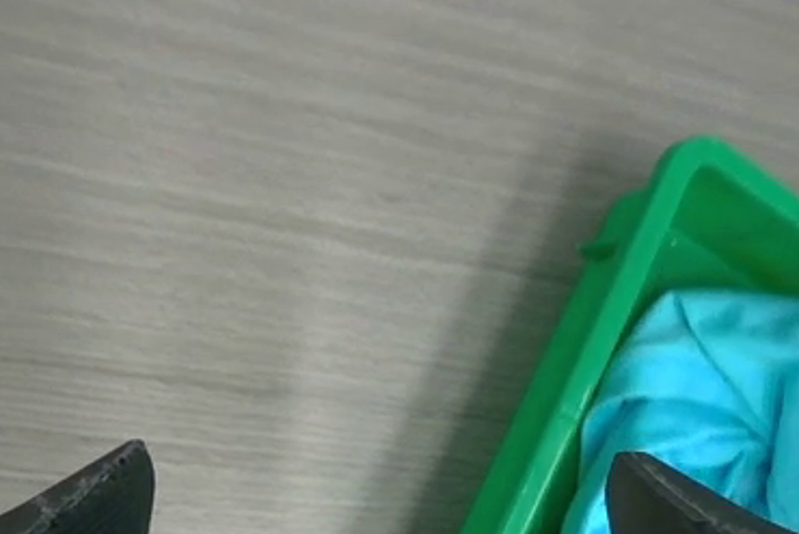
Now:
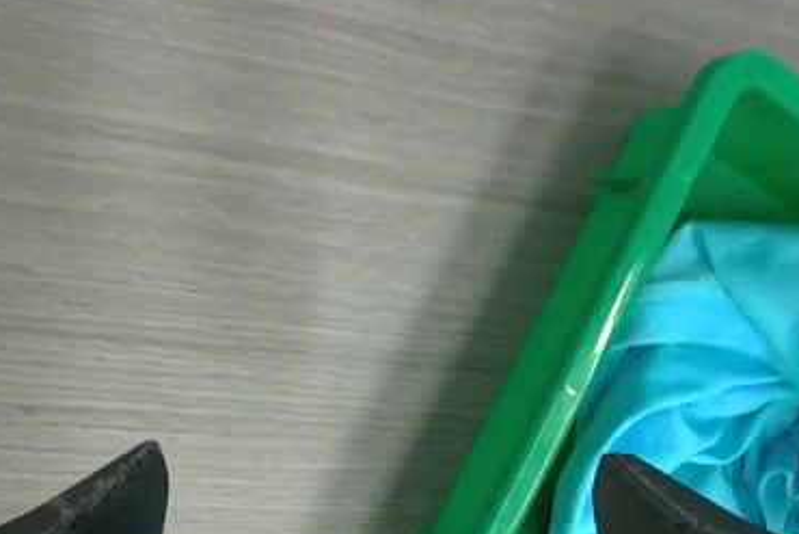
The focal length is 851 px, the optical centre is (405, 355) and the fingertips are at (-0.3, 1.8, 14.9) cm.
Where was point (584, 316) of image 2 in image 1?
[571, 363]
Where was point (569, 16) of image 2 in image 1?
[553, 119]
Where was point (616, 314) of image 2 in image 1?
[602, 364]
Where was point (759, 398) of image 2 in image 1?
[732, 449]
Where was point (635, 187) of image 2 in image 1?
[611, 253]
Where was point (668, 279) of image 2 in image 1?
[653, 341]
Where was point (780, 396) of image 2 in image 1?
[750, 447]
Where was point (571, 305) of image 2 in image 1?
[560, 356]
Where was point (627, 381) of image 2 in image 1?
[621, 430]
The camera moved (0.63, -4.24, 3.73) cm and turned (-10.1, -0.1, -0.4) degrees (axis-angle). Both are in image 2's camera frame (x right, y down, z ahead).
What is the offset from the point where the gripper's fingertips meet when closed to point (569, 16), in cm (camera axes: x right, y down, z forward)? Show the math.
Match in image 1: (553, 119)
Lens distortion: small
Without the rotation = (553, 119) rotated by (10.1, 0.1, 0.4) degrees = (567, -52)
Parallax in y = -52 − 16 = -68 px
Pixels from centre = -52 − 355 = -407 px
Depth = (focal length × move down − pixels from centre × move ahead) ÷ parallax = (851 × (-4.24) − (-407) × 3.73) ÷ (-68) = (-3608.24 − (-1518.11)) ÷ (-68) = -2090.13 ÷ (-68) = 30.7 cm
Right of the camera = (x − centre x) × depth ÷ focal length = (569 − 405) × 30.7 ÷ 851 = 5.9 cm
Down from the camera = (y − centre y) × depth ÷ focal length = (16 − 355) × 30.7 ÷ 851 = -12.2 cm
Offset = (right, down, depth) − fingertips = (5.9, -12.2, 30.7) − (-0.3, 1.8, 14.9) = (6.2, -14.0, 15.8) cm
Is that point where the fingertips would close? no
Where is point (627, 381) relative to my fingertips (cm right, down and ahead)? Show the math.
Match in image 1: (621, 430)
Lens distortion: small
Without the rotation = (621, 430) rotated by (10.1, 0.1, 0.4) degrees = (623, 281)
Parallax in y = 281 − 381 = -100 px
Pixels from centre = 281 − 355 = -74 px
Depth = (focal length × move down − pixels from centre × move ahead) ÷ parallax = (851 × (-4.24) − (-74) × 3.73) ÷ (-100) = (-3608.24 − (-276.02)) ÷ (-100) = -3332.22 ÷ (-100) = 33.3 cm
Right of the camera = (x − centre x) × depth ÷ focal length = (627 − 405) × 33.3 ÷ 851 = 8.7 cm
Down from the camera = (y − centre y) × depth ÷ focal length = (381 − 355) × 33.3 ÷ 851 = 1.0 cm
Offset = (right, down, depth) − fingertips = (8.7, 1.0, 33.3) − (-0.3, 1.8, 14.9) = (9.0, -0.8, 18.4) cm
Is that point where the fingertips would close? no
